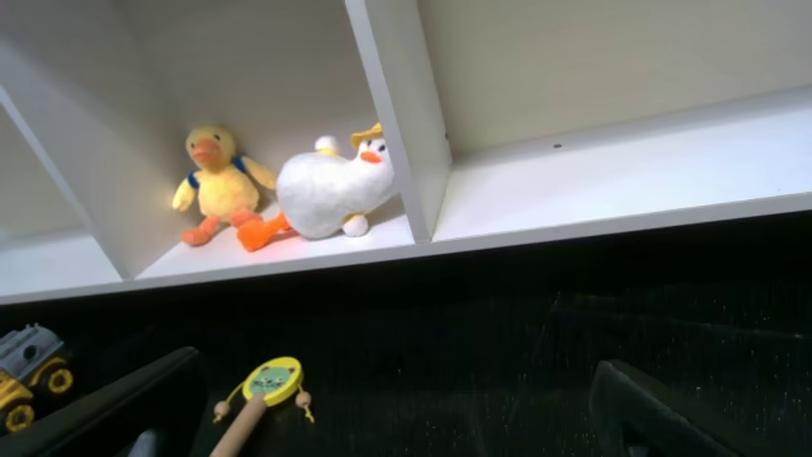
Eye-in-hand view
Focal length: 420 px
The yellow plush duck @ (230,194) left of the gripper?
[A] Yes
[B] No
A

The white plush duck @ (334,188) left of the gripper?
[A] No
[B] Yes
B

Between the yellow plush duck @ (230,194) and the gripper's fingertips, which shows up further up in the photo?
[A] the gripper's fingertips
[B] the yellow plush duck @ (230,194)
B

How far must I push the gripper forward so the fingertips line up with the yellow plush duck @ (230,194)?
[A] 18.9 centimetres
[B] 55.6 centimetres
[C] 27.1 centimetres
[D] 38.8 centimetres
C

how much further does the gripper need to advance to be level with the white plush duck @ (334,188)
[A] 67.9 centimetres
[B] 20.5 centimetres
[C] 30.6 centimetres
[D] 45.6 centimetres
B

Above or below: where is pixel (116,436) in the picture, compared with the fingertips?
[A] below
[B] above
A

